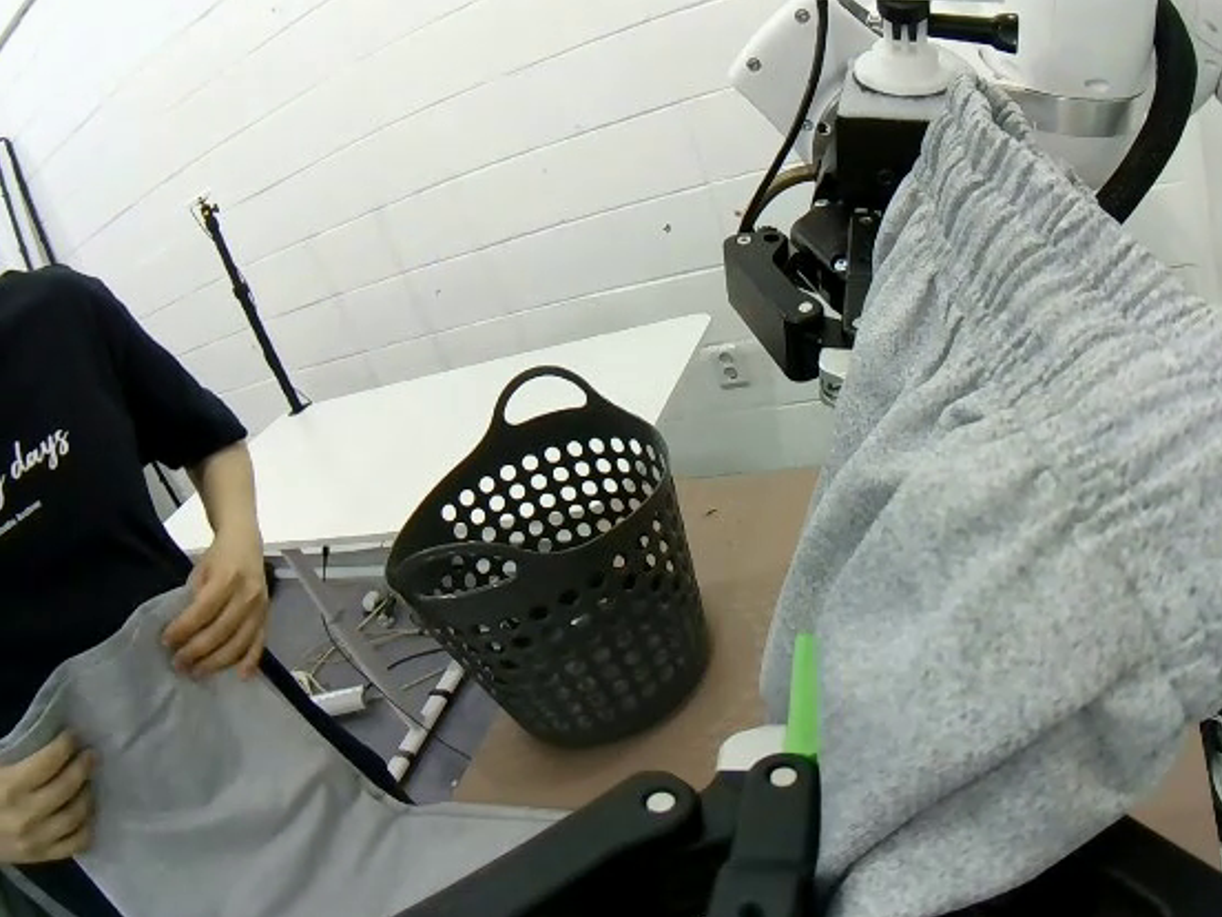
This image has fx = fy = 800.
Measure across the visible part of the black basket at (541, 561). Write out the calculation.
True span ≈ 27.9 cm
Edges: (449, 476), (705, 662)
Span in the image = √((705 - 449)² + (662 - 476)²) = 316 px
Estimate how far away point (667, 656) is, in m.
0.61
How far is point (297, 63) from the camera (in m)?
1.87
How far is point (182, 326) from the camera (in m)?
2.48
